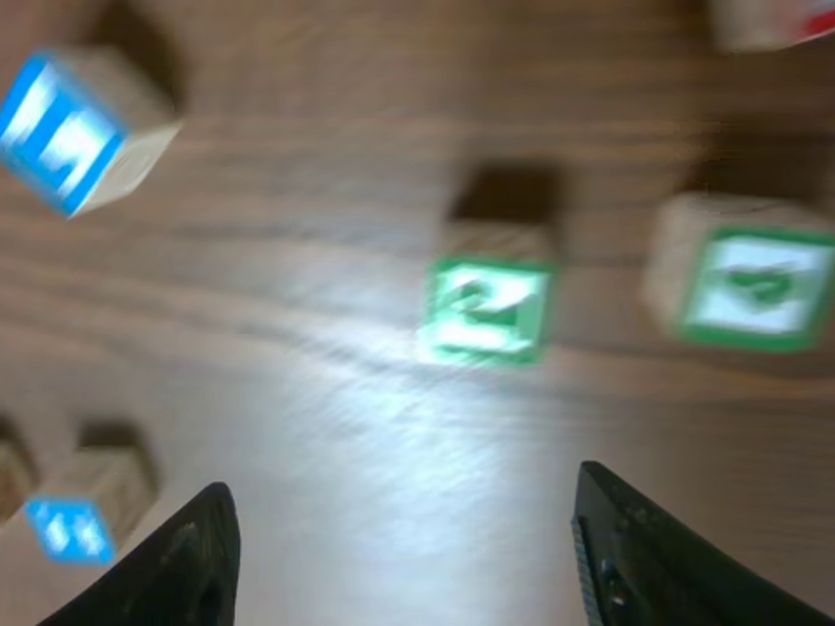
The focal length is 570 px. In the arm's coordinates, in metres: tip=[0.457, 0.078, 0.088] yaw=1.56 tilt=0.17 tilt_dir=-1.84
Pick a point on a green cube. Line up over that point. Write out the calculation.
Green cube: at (489, 294)
Spot straight below the gripper: (430, 350)
Error right in the image ≈ 0.015 m
Error up in the image ≈ 0.018 m
Image right, in the arm's axes = (cos(yaw), sin(yaw)) = (cos(1.56), sin(1.56)) = (0.011, 1.000)
Image up, in the arm's axes = (-sin(yaw), cos(yaw)) = (-1.000, 0.011)
Move = error right * image right + error up * image up = 0.015 * (0.011, 1.000) + 0.018 * (-1.000, 0.011) = (-0.018, 0.015) m
Goal = tip + move = (0.457, 0.078) + (-0.018, 0.015) = (0.439, 0.093) m
Length of the move = sqrt((-0.018)^2 + 0.015^2) = 0.023 m
Lined up already (within 0.02 m)? 0.023 >= 0.02, so no
